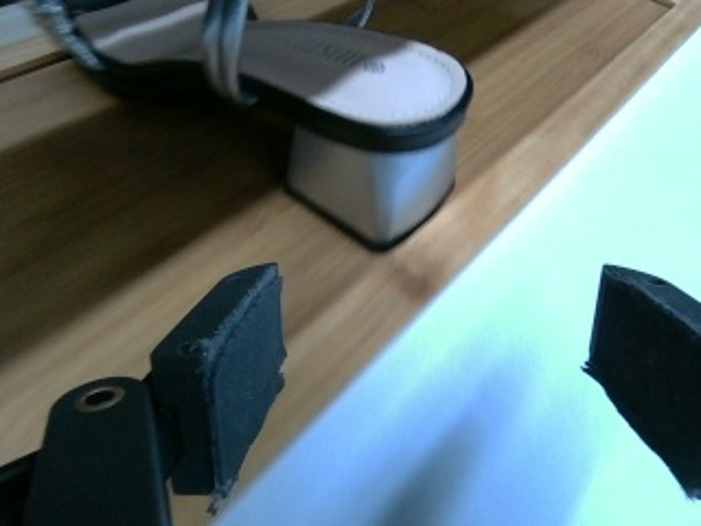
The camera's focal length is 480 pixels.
depth of the spot at pixel (244, 266)
(Unit: centimetres)
Answer:
16.9 cm.
distance from the spot at pixel (463, 215) to the spot at pixel (504, 329) (centimetres)?
Answer:
4.9 cm.
Tell me the distance between the camera and the spot at pixel (12, 95). (Unit: centimetres)
Answer:
22.4 cm.
How much farther from the viewer is the spot at pixel (49, 47) than the spot at pixel (463, 215) (centimetres)?
Answer:
6.0 cm.
Between the spot at pixel (12, 95) and the spot at pixel (305, 299), how far is it (centimetres)?
Answer:
17.1 cm.
Of the spot at pixel (504, 329) and the spot at pixel (23, 101), which has the smaller depth?
Answer:
The spot at pixel (504, 329).
